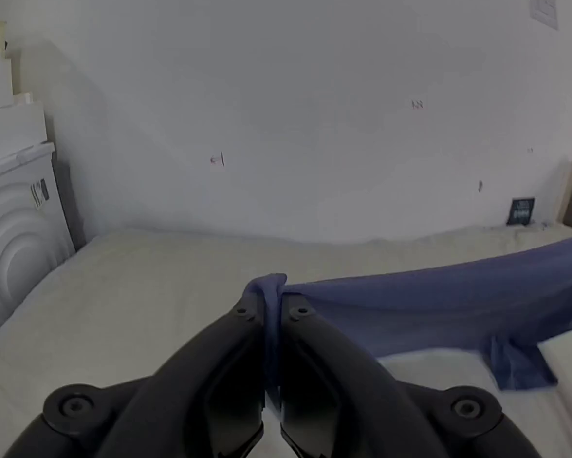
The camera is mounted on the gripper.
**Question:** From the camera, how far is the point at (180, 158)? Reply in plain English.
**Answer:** The distance between the lens and the point at (180, 158) is 83.0 cm.

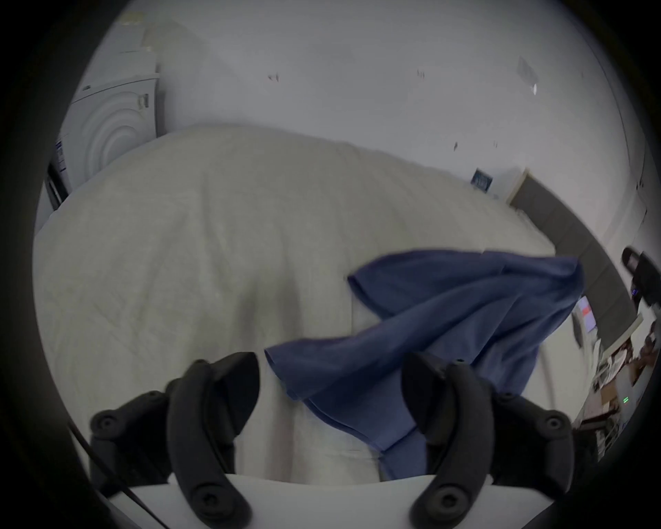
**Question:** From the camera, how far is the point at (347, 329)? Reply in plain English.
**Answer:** The distance between the lens and the point at (347, 329) is 17.7 cm.

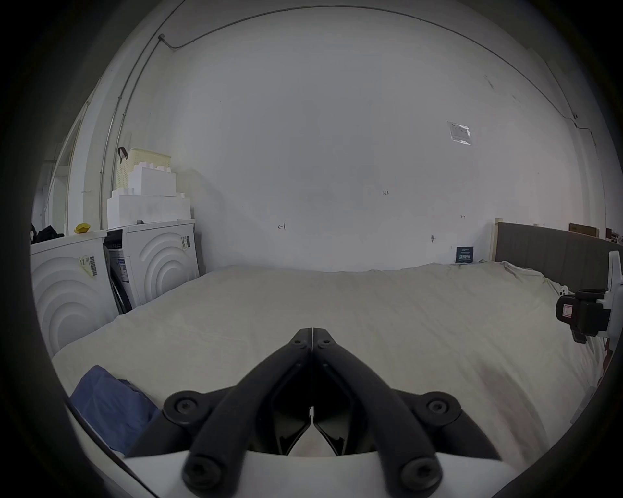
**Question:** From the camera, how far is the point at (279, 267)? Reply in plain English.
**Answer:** The distance between the lens and the point at (279, 267) is 116.3 cm.

